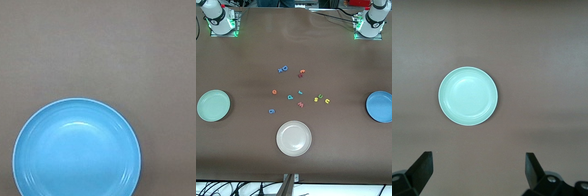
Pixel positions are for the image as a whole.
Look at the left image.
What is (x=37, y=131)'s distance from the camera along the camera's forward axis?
1.822ft

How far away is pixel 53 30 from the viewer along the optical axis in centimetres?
57.0

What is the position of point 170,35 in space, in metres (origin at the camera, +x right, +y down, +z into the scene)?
(0.119, -0.102, 0.573)

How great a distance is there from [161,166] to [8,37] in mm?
323

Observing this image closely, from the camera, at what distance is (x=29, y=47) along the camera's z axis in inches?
22.40

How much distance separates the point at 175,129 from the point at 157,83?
0.261 feet

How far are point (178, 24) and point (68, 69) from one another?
194 mm

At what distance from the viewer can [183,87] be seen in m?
0.573

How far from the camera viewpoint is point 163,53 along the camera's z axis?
57.3 cm

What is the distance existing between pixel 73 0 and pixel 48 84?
143mm

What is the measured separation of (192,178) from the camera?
1.876 ft

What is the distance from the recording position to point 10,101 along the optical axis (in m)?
0.568

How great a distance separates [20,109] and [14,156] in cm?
7.6

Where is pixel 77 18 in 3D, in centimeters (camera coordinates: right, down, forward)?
(-3.3, -12.9, 57.1)

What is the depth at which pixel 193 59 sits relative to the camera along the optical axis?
574 millimetres

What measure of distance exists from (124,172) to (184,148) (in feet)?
0.348

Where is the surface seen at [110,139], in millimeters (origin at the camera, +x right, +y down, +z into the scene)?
(20, 65, 561)

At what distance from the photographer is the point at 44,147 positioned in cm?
56.0
